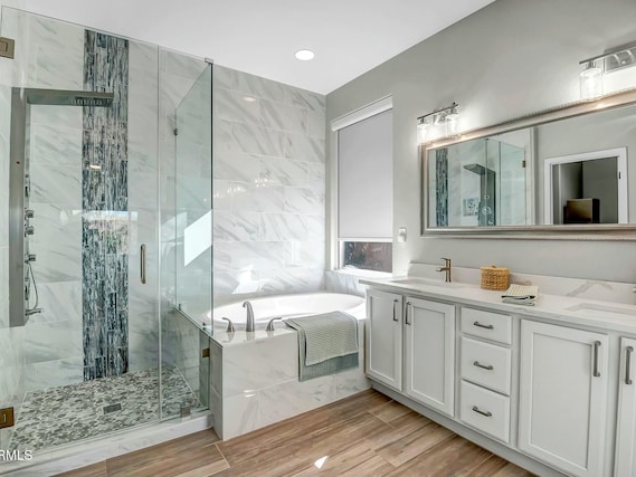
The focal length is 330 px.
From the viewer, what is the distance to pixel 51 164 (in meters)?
2.52

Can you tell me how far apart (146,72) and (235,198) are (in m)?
1.29

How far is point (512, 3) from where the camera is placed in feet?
7.15

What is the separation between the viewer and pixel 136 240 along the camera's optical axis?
2.86 m

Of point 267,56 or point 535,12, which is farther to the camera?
point 267,56

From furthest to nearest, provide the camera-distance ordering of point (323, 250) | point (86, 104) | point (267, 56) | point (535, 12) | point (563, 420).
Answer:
point (323, 250) → point (267, 56) → point (86, 104) → point (535, 12) → point (563, 420)

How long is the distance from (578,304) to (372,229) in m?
1.83

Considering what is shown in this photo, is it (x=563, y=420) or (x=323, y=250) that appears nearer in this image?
(x=563, y=420)

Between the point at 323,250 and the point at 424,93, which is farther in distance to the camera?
the point at 323,250

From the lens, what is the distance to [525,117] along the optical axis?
2.12 meters

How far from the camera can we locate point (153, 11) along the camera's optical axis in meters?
2.32

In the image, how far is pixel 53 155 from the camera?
8.29 feet

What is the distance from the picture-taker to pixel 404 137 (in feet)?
9.60

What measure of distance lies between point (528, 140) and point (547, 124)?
0.41ft

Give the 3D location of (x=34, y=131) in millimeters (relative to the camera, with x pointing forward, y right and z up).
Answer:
(2446, -2125, 802)

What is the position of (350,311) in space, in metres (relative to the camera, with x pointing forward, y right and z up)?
(2.81, 0.27, -0.61)

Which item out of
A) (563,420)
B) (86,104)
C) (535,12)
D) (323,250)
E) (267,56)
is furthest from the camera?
(323,250)

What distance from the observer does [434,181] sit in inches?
106

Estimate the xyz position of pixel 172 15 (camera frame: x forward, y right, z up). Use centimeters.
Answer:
(237, -104, 160)

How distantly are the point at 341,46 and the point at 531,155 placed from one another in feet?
5.63

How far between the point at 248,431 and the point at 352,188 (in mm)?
2466

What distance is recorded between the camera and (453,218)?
256 centimetres

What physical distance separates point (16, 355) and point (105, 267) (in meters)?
0.83
